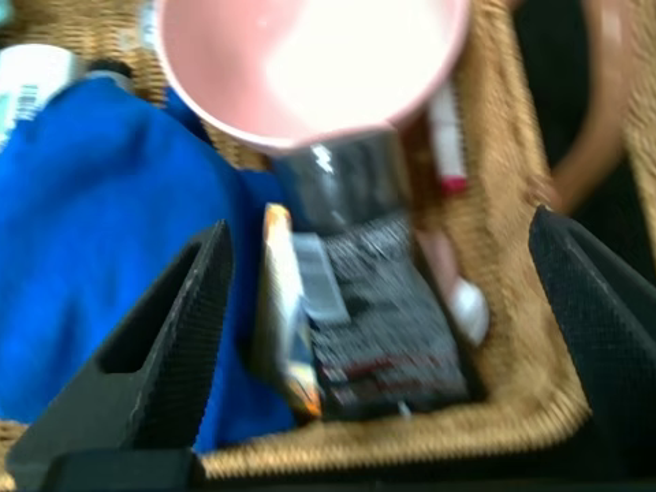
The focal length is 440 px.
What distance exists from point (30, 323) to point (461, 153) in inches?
8.74

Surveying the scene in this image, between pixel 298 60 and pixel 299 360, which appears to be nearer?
pixel 299 360

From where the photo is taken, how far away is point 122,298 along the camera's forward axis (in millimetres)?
169

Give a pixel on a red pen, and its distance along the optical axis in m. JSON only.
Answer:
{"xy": [447, 137], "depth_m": 0.252}

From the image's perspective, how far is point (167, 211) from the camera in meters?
0.18

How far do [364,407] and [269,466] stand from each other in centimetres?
4.7

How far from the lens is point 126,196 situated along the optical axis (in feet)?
0.59

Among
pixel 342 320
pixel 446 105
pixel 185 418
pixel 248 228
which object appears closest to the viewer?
pixel 185 418

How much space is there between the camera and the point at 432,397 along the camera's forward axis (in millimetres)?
191

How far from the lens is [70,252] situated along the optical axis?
0.17 meters

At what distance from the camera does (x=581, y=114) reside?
262mm

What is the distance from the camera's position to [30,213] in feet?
0.56

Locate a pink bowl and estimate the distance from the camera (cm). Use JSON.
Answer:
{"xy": [313, 62], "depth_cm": 26.5}

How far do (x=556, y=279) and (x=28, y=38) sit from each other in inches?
15.03

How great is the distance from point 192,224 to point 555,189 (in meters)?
0.15

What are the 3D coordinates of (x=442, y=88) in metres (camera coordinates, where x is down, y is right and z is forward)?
(-0.091, 0.066, 0.252)

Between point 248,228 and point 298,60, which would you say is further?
point 298,60

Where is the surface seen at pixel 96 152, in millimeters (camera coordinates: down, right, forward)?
(-38, -93, 181)

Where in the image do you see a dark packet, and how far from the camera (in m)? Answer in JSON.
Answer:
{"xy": [375, 321], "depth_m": 0.175}

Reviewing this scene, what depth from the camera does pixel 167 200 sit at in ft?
0.60

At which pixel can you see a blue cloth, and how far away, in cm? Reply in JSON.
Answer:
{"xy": [81, 233], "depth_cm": 17.4}
